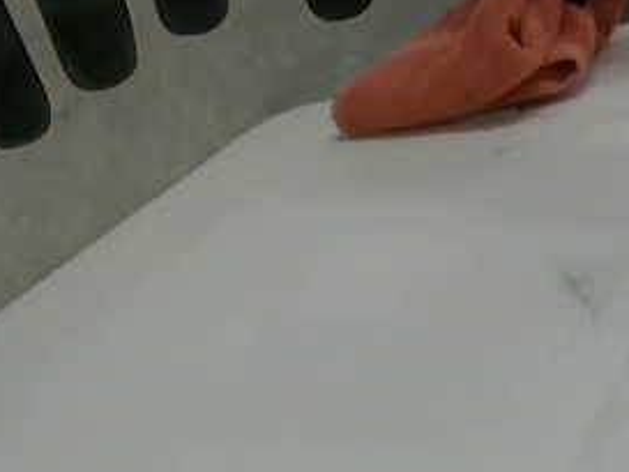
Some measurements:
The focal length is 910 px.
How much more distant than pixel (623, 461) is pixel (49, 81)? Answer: The distance from the camera to pixel (49, 81) exceeds that to pixel (623, 461) by 20.0 inches.
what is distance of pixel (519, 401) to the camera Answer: From the viewpoint of this photo, pixel (519, 401) is 13.1 inches away.
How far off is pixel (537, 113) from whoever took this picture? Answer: The distance between the lens and pixel (537, 113) is 24.5 inches.
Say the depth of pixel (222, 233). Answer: The distance from the camera to pixel (222, 233) comes out to 26.3 inches.
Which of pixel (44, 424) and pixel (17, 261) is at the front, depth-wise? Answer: Comparing pixel (44, 424) with pixel (17, 261), the nearer to the camera is pixel (44, 424).
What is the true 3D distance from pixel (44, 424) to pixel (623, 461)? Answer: The distance from pixel (44, 424) to pixel (623, 461) is 12.5 inches.
